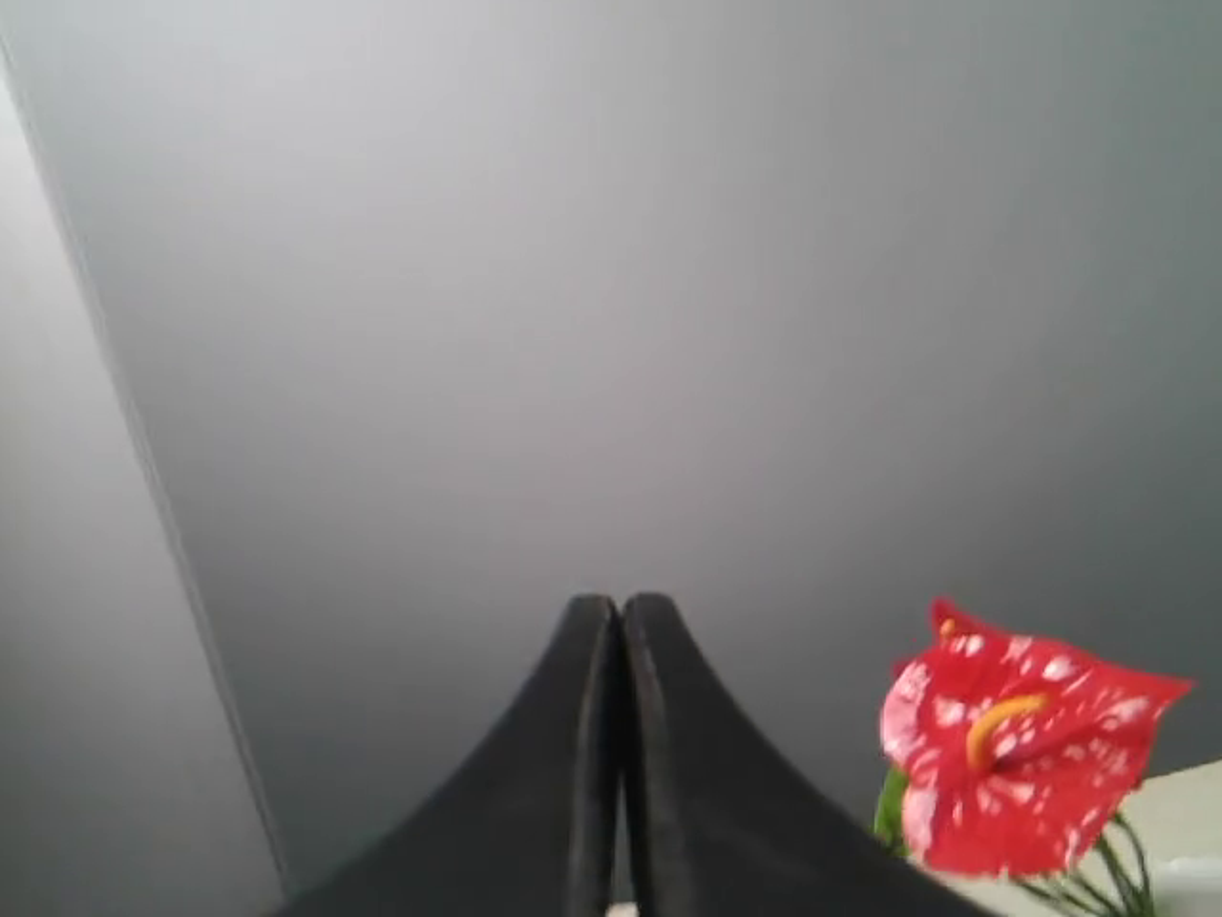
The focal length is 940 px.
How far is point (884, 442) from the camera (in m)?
0.978
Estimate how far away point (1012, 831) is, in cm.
34.2
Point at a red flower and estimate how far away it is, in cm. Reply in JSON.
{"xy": [1020, 736], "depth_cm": 35.7}
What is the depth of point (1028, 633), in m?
1.025
